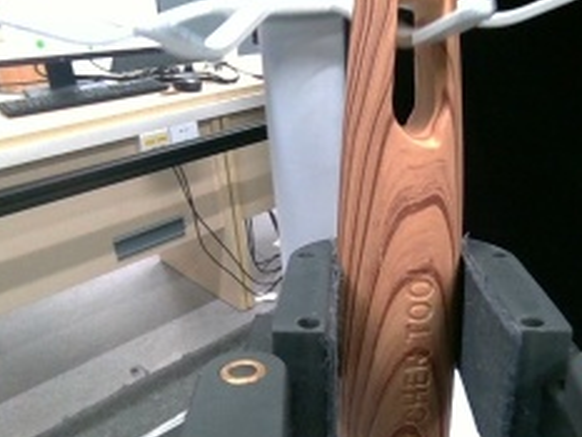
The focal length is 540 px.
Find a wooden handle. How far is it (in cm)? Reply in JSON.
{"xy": [403, 161], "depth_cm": 9.2}
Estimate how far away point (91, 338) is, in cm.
175.9
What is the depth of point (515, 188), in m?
1.208
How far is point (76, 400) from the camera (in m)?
1.504
